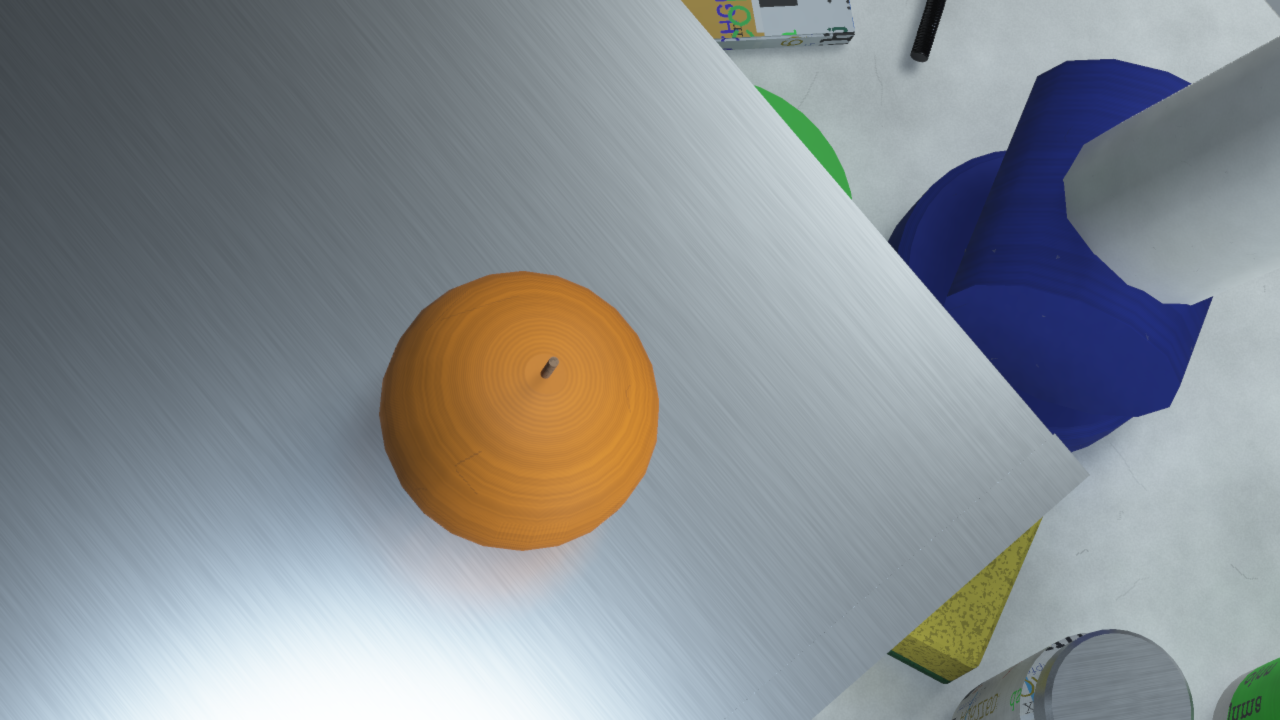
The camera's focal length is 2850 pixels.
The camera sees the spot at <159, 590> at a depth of 72.1 cm.
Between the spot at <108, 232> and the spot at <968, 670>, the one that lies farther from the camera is the spot at <968, 670>.
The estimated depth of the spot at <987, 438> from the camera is 78.7 cm.
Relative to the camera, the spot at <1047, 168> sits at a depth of 104.9 cm.
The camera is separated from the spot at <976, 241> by 105.9 cm.
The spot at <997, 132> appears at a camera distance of 118.9 cm.
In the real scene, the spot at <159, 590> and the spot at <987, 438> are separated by 23.0 cm, point to point.
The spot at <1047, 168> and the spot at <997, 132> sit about 14.2 cm from each other.
